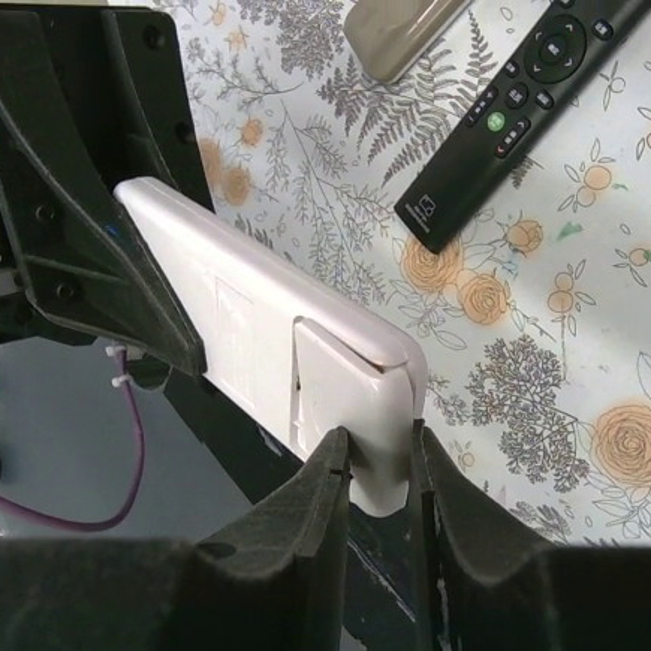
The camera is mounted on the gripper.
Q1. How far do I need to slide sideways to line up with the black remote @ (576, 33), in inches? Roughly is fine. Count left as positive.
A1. -3

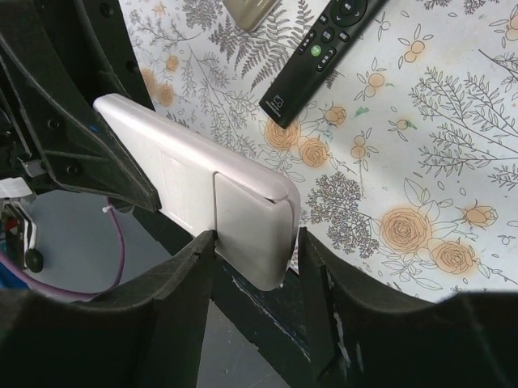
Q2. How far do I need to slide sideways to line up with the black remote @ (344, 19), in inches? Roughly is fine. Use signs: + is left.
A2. -3

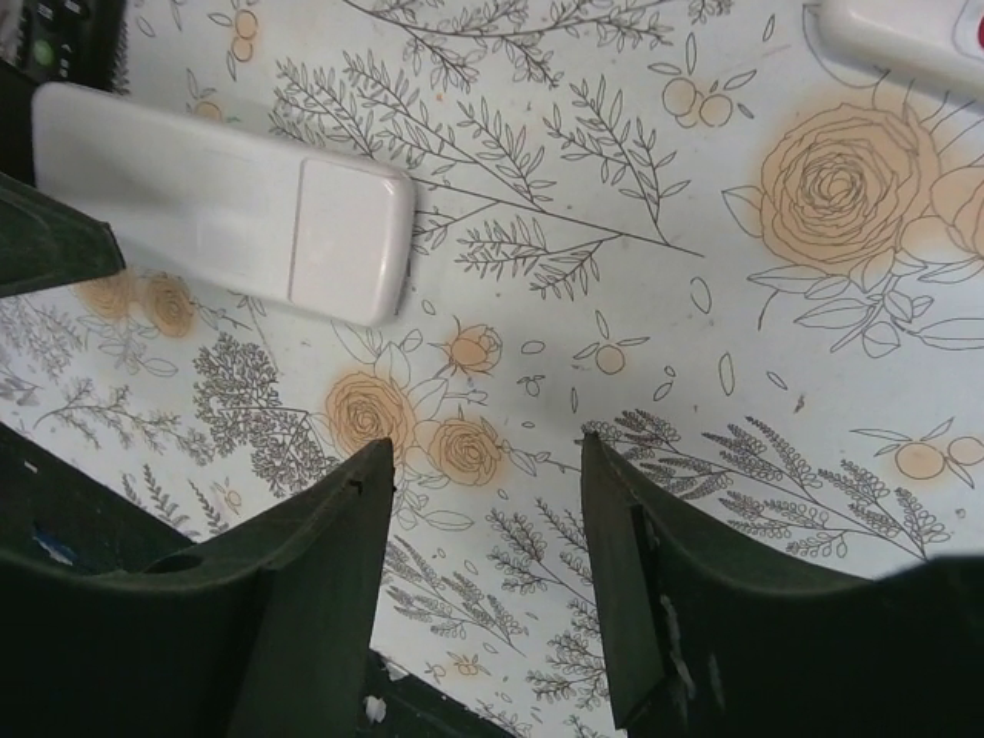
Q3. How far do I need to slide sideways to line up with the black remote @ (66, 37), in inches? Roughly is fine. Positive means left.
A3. 6

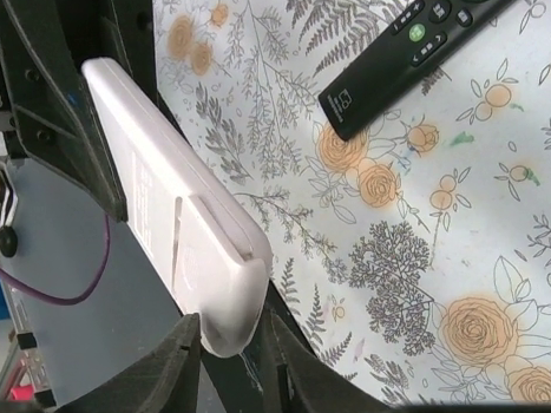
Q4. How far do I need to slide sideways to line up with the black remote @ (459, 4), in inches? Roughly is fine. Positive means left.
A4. -5

